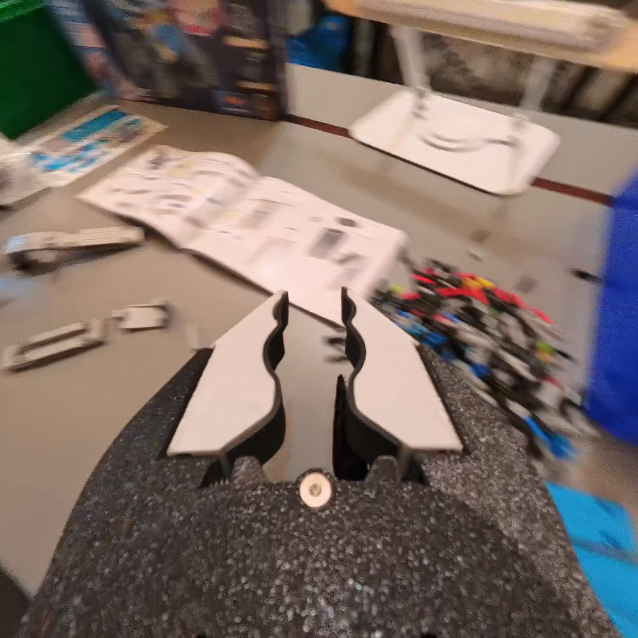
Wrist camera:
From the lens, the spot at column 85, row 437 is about 19 centimeters away.
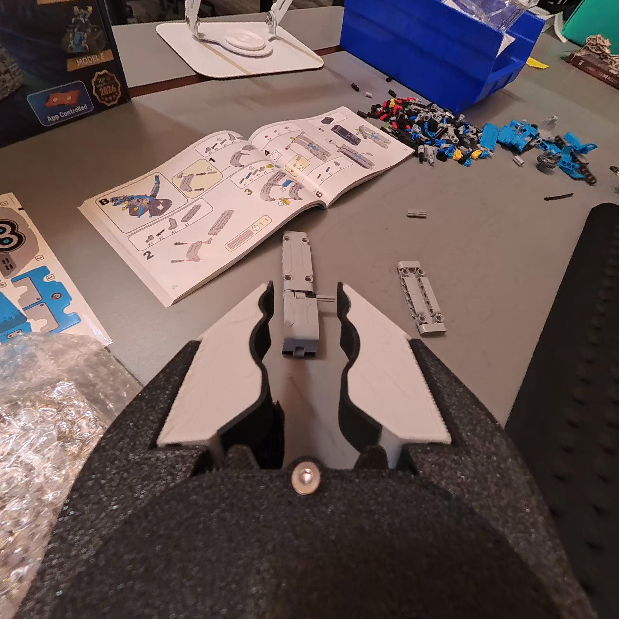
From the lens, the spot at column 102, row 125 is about 27 centimeters away.
